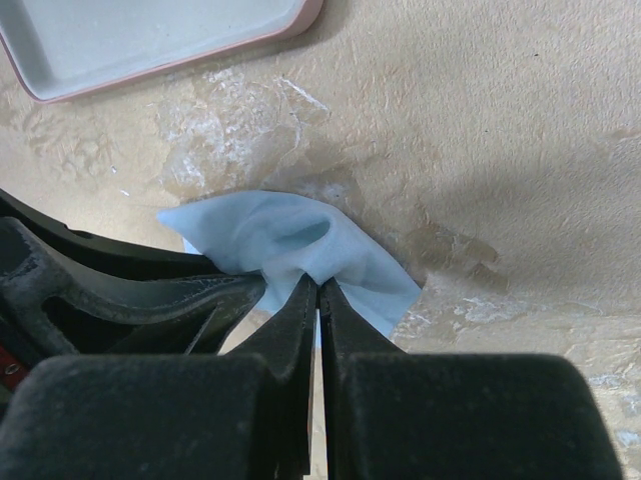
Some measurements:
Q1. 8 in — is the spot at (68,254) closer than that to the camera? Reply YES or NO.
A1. YES

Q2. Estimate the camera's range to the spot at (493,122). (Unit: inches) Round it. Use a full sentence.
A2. In this image, the depth of the spot at (493,122) is roughly 5 in.

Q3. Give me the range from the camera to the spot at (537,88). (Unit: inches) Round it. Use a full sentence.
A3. From the lens, the spot at (537,88) is about 4 in away.

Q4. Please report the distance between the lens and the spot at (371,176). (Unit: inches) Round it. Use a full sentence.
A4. In this image, the depth of the spot at (371,176) is roughly 6 in.

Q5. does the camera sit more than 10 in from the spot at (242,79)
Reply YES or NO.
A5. NO

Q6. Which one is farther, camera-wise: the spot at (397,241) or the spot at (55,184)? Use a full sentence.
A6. Comparing how far the spot at (397,241) and the spot at (55,184) are from the camera, the farther is the spot at (55,184).

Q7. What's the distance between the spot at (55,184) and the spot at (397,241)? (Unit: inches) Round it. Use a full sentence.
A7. Going straight from the spot at (55,184) to the spot at (397,241) covers 8 in.

